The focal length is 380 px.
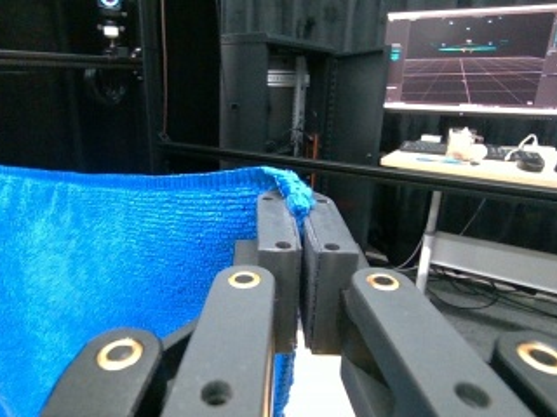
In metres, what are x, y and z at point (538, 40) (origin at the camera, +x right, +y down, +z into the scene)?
(0.857, -0.555, 1.280)

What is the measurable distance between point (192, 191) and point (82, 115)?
4.508 feet

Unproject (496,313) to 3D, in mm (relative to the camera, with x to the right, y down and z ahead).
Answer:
(961, 464, 1705)

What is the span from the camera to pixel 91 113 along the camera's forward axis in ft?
4.415

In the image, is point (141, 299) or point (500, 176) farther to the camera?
point (500, 176)

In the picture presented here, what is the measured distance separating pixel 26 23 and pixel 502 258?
1842 millimetres

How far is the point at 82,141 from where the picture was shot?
1344mm

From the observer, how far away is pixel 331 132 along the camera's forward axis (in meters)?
2.039

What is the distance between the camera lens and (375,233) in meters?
2.165

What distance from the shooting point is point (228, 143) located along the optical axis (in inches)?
65.29

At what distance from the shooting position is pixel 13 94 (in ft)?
3.669

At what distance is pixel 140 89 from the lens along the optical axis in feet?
4.817

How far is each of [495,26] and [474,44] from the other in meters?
0.076

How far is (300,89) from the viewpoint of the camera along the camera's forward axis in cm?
204.3

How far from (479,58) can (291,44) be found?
2.284 feet

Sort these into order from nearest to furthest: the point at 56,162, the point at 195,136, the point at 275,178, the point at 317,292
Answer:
1. the point at 317,292
2. the point at 275,178
3. the point at 56,162
4. the point at 195,136

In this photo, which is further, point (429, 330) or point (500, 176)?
point (500, 176)
